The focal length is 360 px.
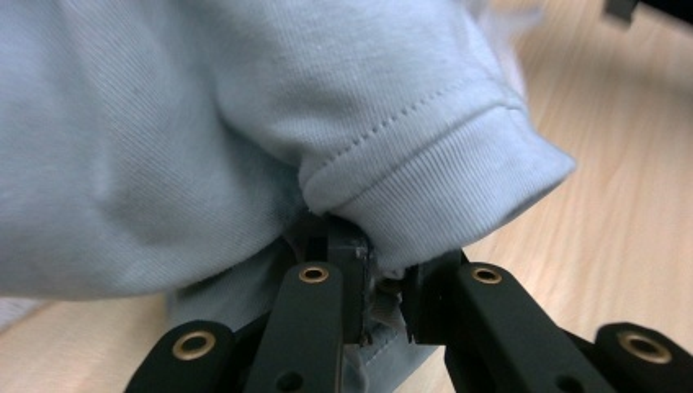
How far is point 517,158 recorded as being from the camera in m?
0.07

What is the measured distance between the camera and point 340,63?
68mm

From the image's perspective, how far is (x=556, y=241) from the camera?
149mm

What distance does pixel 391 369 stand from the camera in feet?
0.30

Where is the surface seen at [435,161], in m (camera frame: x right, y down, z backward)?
(0.016, -0.007, -0.066)

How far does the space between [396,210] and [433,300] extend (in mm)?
22

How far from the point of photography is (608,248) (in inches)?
5.99

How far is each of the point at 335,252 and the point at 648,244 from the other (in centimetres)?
15.9

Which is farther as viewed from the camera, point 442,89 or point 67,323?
point 67,323

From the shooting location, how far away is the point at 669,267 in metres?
0.15

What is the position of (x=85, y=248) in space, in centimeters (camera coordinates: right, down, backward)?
(-5.4, 1.1, -7.3)

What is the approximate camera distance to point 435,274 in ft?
0.25

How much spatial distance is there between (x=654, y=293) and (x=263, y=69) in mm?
173

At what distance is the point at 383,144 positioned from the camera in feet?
0.22

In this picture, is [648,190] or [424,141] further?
[648,190]

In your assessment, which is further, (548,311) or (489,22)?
(489,22)

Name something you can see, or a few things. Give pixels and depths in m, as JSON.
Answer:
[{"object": "stitched cuff", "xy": [458, 179], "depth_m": 0.067}, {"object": "blue cloth", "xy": [245, 123], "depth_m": 0.077}]

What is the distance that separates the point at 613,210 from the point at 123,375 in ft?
0.67
